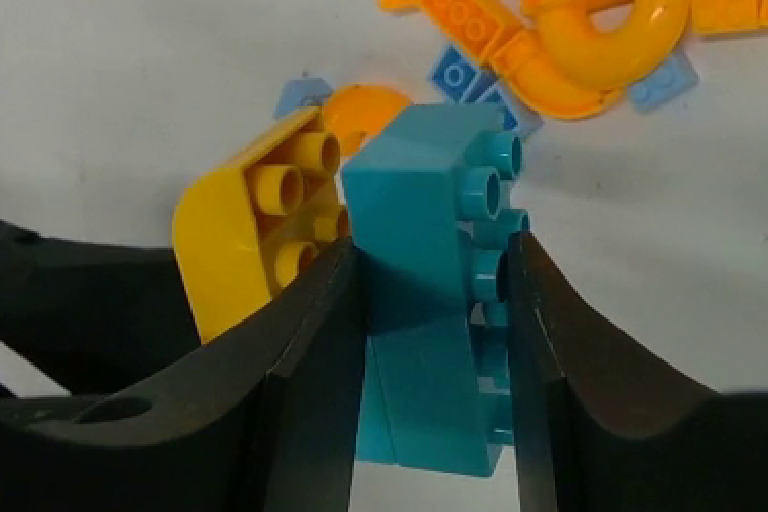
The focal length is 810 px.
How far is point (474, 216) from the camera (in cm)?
13.6
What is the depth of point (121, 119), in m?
0.387
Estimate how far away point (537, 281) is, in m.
0.114
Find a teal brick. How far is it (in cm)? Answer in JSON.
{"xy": [424, 171], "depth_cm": 13.2}
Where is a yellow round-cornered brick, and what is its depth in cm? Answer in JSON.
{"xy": [248, 224], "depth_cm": 14.2}
